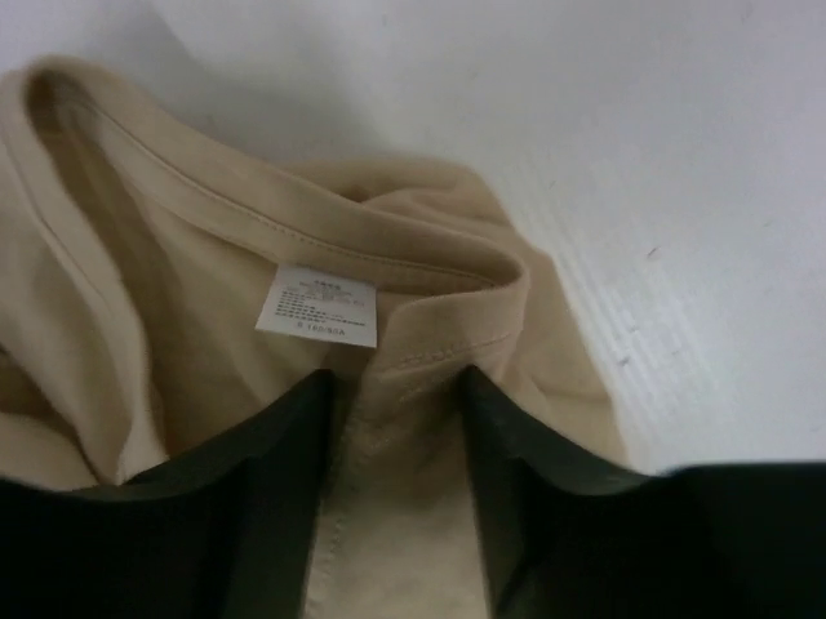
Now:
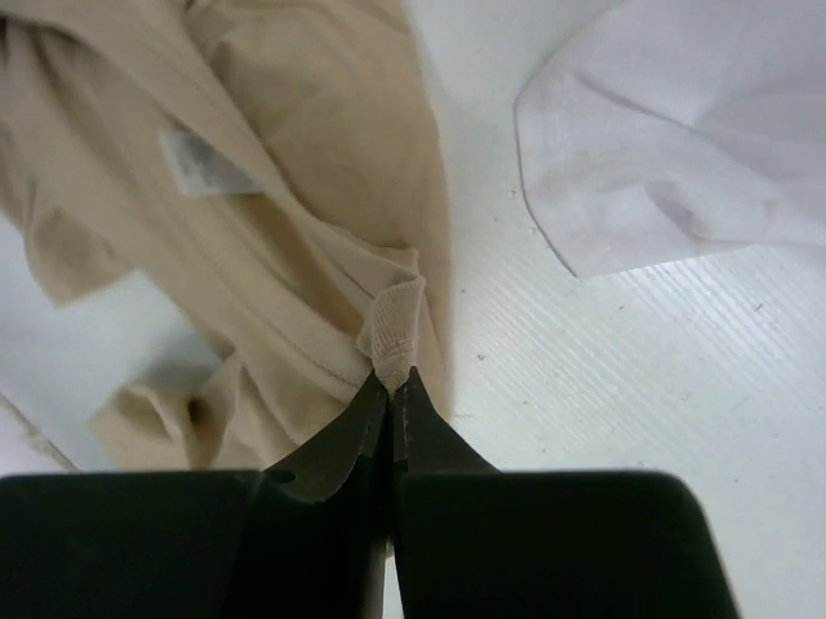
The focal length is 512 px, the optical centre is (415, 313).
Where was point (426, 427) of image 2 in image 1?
on the gripper
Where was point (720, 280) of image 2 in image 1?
out of view
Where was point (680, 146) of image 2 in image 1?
out of view
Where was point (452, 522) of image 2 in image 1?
on the gripper
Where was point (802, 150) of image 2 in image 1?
out of view
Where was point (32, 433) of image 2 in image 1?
out of view
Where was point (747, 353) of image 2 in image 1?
out of view
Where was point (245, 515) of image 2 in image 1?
on the gripper
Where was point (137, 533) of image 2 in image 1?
on the gripper
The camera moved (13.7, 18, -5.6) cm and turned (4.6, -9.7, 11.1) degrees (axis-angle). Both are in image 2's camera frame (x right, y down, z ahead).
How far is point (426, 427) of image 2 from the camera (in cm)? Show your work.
In image 1: it moves with the camera, so can't triangulate
Depth by eye ≈ 9.6 cm
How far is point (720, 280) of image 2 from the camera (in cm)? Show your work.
In image 1: out of view, so can't triangulate
Depth by eye ≈ 23.5 cm
